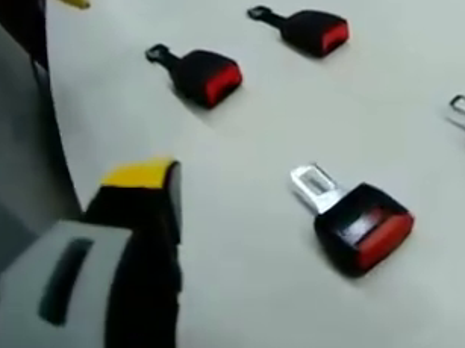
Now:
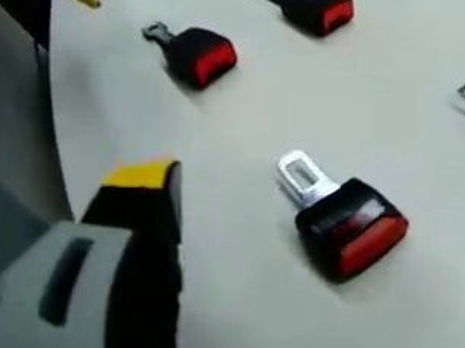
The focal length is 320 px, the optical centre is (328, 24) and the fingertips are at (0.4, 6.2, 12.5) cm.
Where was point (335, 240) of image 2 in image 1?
[350, 238]
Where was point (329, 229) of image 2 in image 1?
[344, 229]
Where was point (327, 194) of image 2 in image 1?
[340, 199]
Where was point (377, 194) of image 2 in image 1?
[386, 195]
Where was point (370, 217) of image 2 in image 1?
[380, 215]
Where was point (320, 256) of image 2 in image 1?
[337, 255]
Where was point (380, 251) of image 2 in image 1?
[392, 246]
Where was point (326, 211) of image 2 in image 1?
[339, 214]
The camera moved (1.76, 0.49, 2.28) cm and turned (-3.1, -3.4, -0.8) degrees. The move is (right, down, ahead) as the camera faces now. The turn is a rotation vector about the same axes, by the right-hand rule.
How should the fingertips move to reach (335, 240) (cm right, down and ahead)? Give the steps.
Match in image 1: (350, 238)
Lens distortion: too large to triangulate
Depth by eye: about 13.3 cm
Right of the camera: about 0.3 cm
Down from the camera: about 10.8 cm
Offset = (right, down, depth) - fingertips = (0.3, 10.8, 13.3) - (0.4, 6.2, 12.5) = (-0.1, 4.6, 0.8) cm
Between the fingers? no
